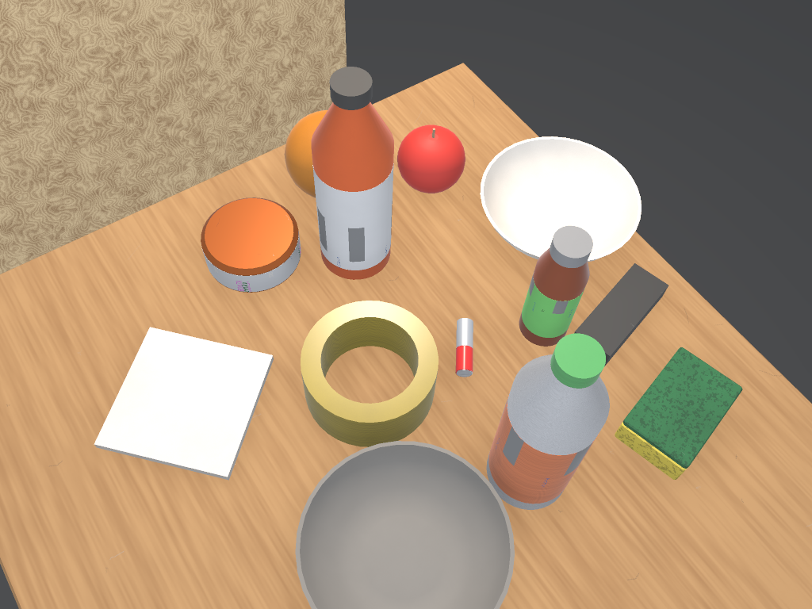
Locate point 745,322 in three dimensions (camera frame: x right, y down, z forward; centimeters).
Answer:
(64.2, 3.4, 150.6)

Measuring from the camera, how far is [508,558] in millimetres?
554

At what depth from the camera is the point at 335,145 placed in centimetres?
58.6

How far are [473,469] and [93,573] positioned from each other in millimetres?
284

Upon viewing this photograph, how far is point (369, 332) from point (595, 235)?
24.0 cm

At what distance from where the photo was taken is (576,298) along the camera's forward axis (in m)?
0.63

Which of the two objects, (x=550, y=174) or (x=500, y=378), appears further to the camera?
(x=550, y=174)

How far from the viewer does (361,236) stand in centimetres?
66.2

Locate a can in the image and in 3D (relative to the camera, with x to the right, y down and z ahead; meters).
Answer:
[251, 244], at (-0.133, -0.052, 0.689)

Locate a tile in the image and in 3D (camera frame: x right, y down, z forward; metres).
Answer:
[186, 403], at (-0.176, 0.079, 0.639)

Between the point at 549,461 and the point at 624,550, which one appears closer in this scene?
the point at 549,461

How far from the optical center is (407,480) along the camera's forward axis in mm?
605

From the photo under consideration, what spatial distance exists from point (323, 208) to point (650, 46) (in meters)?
1.52

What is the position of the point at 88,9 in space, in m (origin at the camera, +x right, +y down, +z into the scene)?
(-0.345, -0.320, 0.865)

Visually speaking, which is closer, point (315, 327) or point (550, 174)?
point (315, 327)

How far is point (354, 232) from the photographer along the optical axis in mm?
657

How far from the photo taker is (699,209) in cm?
164.8

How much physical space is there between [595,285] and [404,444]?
0.25 m

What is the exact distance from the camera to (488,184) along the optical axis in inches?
29.07
